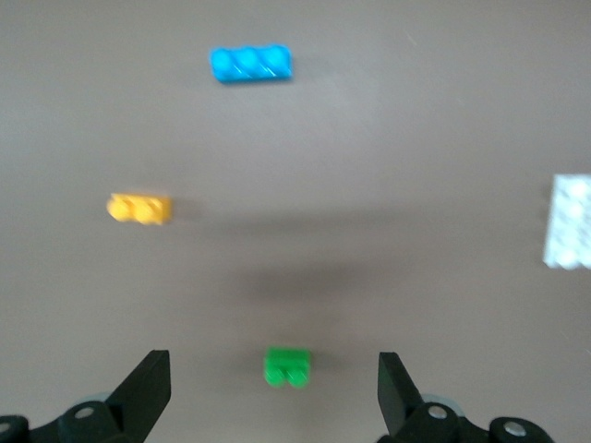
In the wrist camera image, does the blue three-stud brick at (x=247, y=64) need to be moved right or left to be at the orange-yellow two-stud plastic brick at (x=146, y=209)? Answer: left
On the screen, which way vertically is the orange-yellow two-stud plastic brick at (x=146, y=209) from the blue three-stud brick at (x=247, y=64)? Up or down? Answer: down
